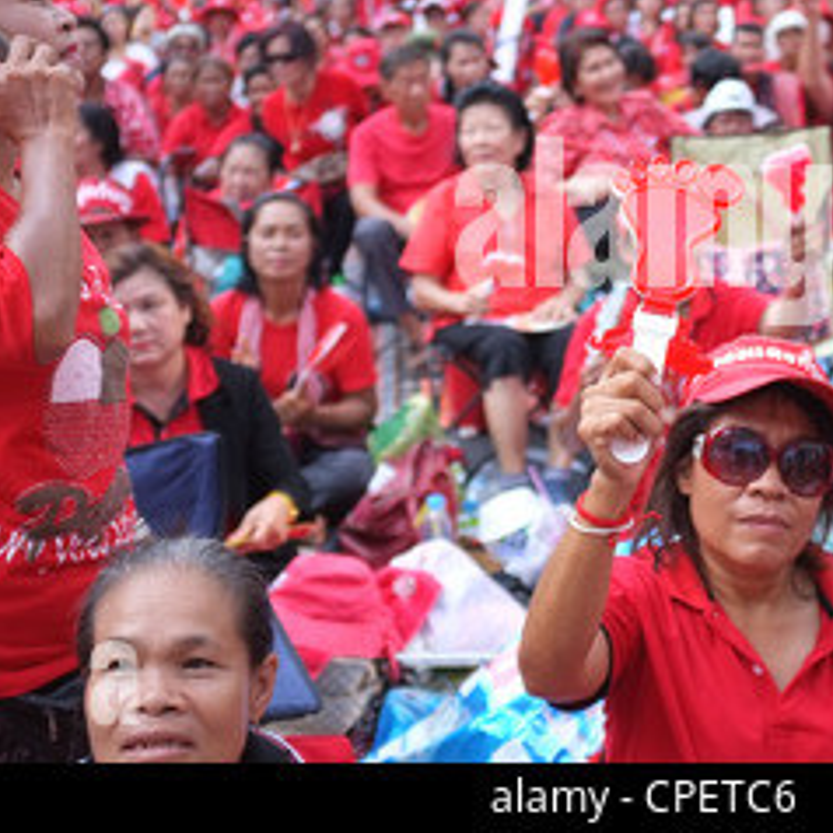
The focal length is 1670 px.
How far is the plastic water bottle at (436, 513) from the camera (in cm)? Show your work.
Edges: (436, 492), (436, 539)
Actual span: about 14.3 cm
Apparent span = 539 - 492 = 47 px
Distance = focal length * actual span / apparent span = 1670 * 14.3 / 47 = 508.1 cm
